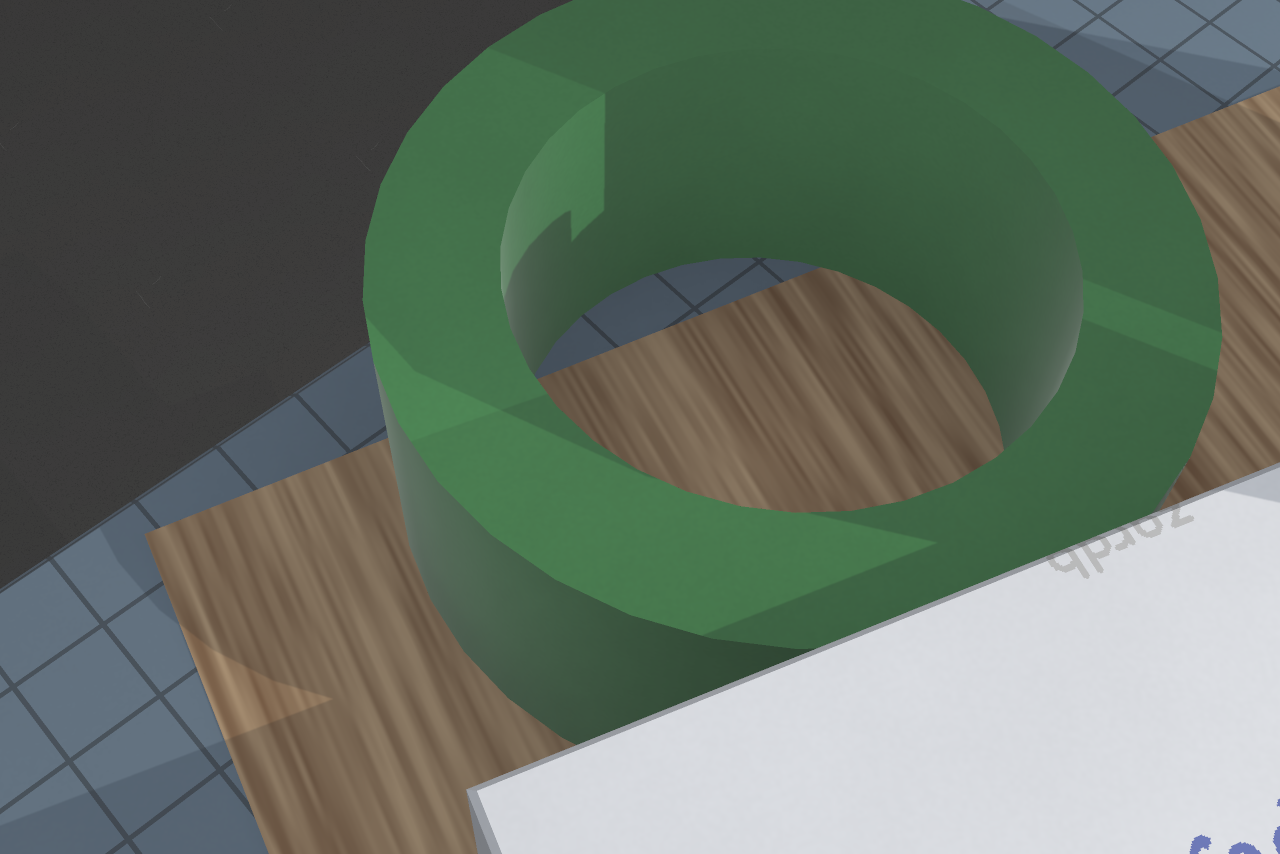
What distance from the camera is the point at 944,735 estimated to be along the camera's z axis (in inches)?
6.21

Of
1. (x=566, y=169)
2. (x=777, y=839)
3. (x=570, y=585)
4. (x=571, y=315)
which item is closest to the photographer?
(x=777, y=839)

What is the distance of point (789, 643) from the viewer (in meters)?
0.189

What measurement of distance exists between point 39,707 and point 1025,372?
149 mm

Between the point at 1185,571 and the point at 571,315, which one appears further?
the point at 571,315

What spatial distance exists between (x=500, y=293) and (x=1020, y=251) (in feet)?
0.253

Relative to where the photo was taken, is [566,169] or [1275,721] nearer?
[1275,721]

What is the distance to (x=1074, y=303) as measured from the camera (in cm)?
22.2

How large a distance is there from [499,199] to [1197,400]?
93mm

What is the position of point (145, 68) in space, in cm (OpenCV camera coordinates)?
(-44.7, -32.4, 151.6)

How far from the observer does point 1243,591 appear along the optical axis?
167 mm

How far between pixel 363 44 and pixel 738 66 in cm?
135.7

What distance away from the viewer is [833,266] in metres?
0.278

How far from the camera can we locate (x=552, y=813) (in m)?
0.153

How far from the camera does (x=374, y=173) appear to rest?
4.776 feet

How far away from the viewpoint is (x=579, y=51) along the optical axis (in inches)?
9.37

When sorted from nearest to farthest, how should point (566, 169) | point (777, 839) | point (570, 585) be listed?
point (777, 839) < point (570, 585) < point (566, 169)

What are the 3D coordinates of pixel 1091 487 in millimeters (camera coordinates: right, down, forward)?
(54, 7, 201)

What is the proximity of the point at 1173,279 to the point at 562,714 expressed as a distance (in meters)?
0.099

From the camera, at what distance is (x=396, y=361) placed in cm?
20.9

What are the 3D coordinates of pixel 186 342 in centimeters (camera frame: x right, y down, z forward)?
(-36.6, -6.8, 135.6)

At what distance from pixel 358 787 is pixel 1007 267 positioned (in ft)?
0.389

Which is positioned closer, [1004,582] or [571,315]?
[1004,582]
